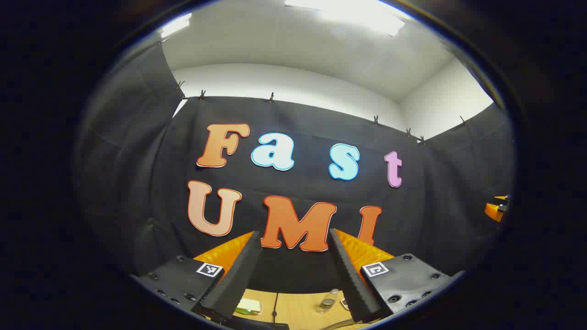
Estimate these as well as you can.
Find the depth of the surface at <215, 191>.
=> about 63.1 centimeters
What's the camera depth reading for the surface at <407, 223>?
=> about 67.2 centimeters
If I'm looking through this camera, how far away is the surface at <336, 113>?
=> about 95.3 centimeters
